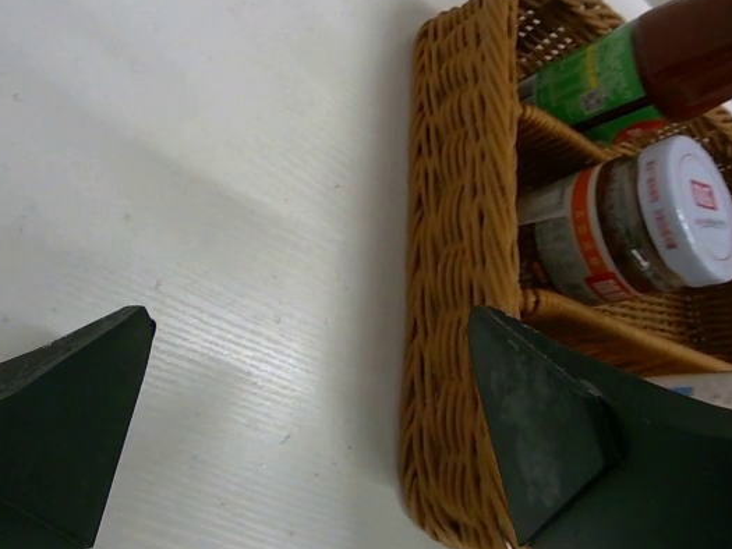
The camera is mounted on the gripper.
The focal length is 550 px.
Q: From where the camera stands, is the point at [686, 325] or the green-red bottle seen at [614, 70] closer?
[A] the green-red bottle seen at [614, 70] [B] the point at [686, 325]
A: A
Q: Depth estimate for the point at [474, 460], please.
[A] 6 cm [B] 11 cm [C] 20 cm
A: C
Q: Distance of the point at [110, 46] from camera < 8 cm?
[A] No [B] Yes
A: A
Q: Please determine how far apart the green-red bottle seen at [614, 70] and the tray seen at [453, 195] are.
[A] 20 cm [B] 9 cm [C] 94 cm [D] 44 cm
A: B
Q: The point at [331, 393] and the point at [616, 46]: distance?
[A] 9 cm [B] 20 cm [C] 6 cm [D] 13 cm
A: B
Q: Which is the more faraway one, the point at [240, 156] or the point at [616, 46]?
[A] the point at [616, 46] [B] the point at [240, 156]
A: A
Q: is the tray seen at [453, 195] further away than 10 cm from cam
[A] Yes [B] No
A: A
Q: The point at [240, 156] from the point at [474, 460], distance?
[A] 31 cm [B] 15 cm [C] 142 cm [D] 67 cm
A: B
